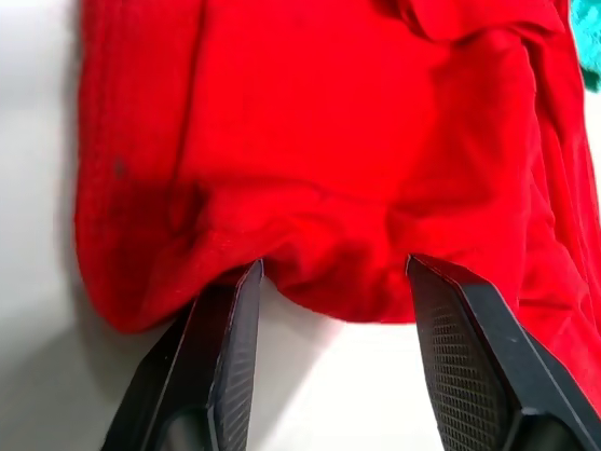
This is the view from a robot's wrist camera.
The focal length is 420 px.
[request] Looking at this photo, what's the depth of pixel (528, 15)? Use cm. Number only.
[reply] 18.2
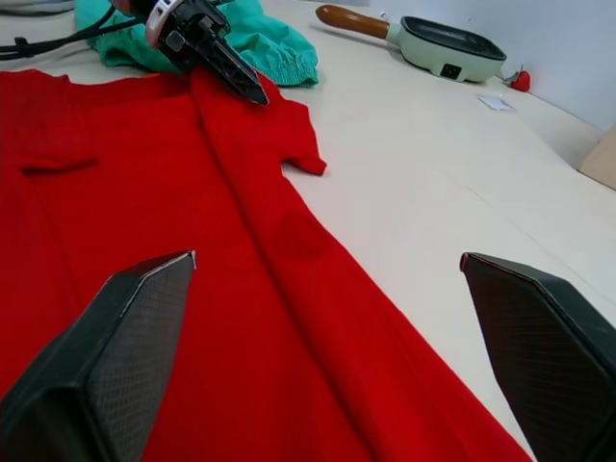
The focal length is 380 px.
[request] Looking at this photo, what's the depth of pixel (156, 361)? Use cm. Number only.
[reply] 7.4
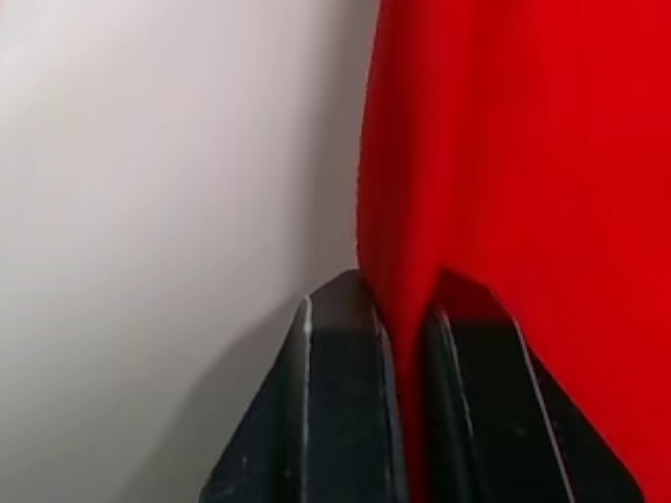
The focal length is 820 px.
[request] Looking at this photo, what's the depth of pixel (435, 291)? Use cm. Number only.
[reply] 8.1
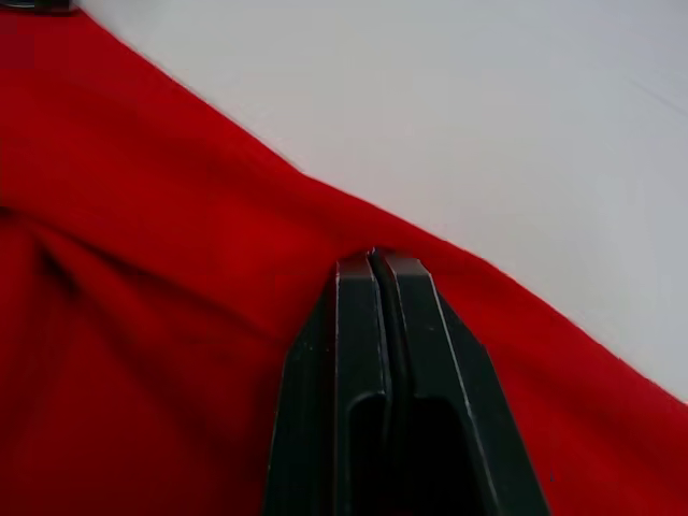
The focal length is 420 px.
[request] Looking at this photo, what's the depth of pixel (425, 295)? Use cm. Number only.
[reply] 6.8
